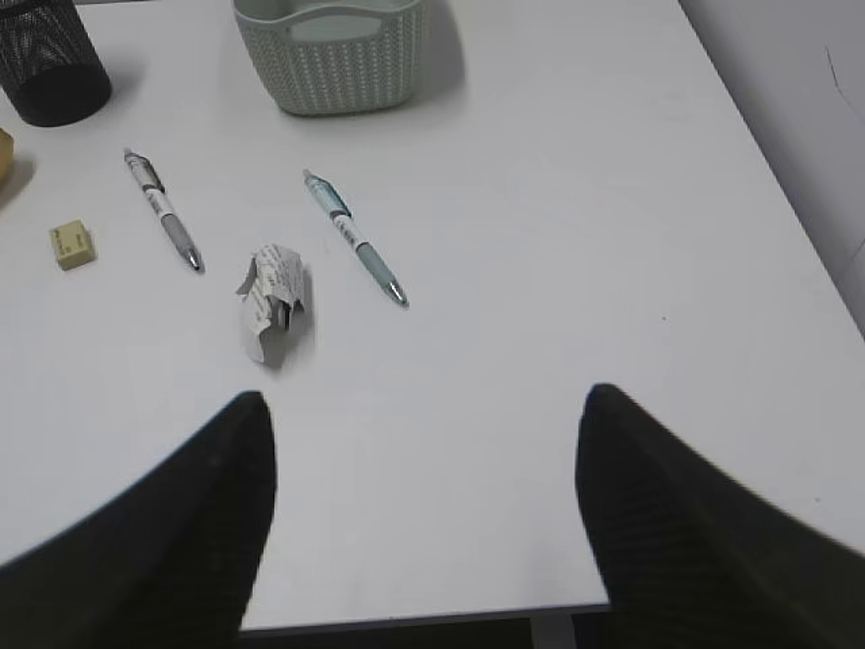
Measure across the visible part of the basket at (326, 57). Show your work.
Physical size ~ 12.7 cm
Opposite edges: (250, 57), (421, 57)
Apparent size = 421 - 250 = 171 px
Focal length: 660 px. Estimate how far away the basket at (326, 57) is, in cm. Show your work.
Distance from the camera = focal length * physical size / apparent size = 660 * 12.7 / 171 = 49.0 cm
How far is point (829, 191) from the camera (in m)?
0.46
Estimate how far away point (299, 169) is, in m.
0.50
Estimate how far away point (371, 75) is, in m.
0.50
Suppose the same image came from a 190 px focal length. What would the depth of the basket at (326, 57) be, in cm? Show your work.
Distance from the camera = focal length * physical size / apparent size = 190 * 12.7 / 171 = 14.1 cm
